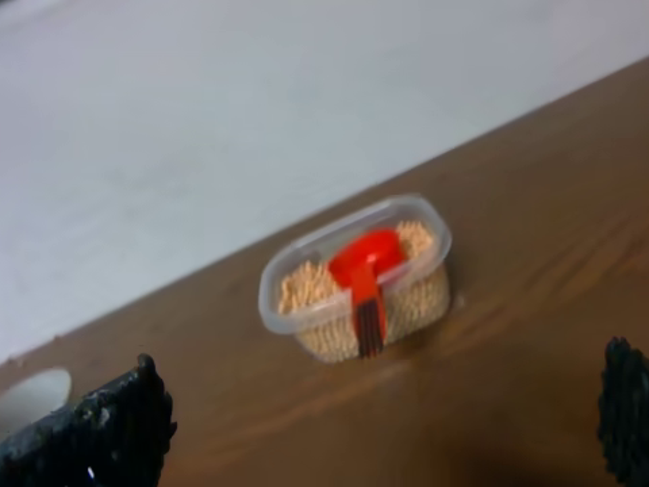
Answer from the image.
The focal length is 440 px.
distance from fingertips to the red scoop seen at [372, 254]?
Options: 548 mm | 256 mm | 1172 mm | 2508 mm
256 mm
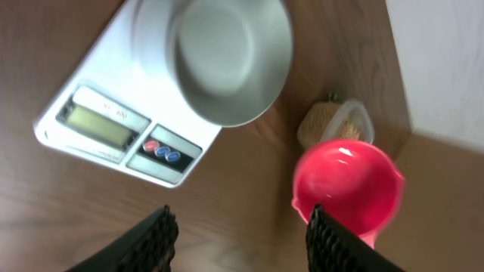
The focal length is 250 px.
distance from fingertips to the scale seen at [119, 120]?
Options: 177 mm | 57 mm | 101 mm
177 mm
